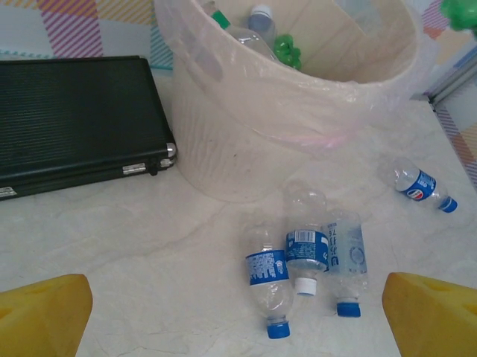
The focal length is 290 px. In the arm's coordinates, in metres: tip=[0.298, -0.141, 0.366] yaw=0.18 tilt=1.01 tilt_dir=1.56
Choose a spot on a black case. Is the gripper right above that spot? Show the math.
Black case: pixel (66, 119)
Where the gripper would land: (161, 335)
Error right in the image ~ -0.167 m
Error up in the image ~ 0.269 m
Image right, in the arm's axes = (cos(yaw), sin(yaw)) = (cos(0.18), sin(0.18)) = (0.984, 0.179)
Image up, in the arm's axes = (-sin(yaw), cos(yaw)) = (-0.179, 0.984)
Move = error right * image right + error up * image up = -0.167 * (0.984, 0.179) + 0.269 * (-0.179, 0.984) = (-0.212, 0.235) m
Goal = tip + move = (0.298, -0.141) + (-0.212, 0.235) = (0.086, 0.094) m
Distance to move = sqrt((-0.212)**2 + 0.235**2) = 0.316 m
Lined up (within 0.02 m)? 0.316 >= 0.02, so no
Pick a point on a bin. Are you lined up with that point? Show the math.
Bin: pixel (224, 134)
Where the gripper would land: (161, 335)
Error right in the image ~ 0.035 m
Error up in the image ~ 0.191 m
Image right, in the arm's axes = (cos(yaw), sin(yaw)) = (cos(0.18), sin(0.18)) = (0.984, 0.179)
Image up, in the arm's axes = (-sin(yaw), cos(yaw)) = (-0.179, 0.984)
Move = error right * image right + error up * image up = 0.035 * (0.984, 0.179) + 0.191 * (-0.179, 0.984) = (0.000, 0.194) m
Goal = tip + move = (0.298, -0.141) + (0.000, 0.194) = (0.298, 0.053) m
Distance to move = sqrt(0.000**2 + 0.194**2) = 0.194 m
Lined up (within 0.02 m)? 0.194 >= 0.02, so no
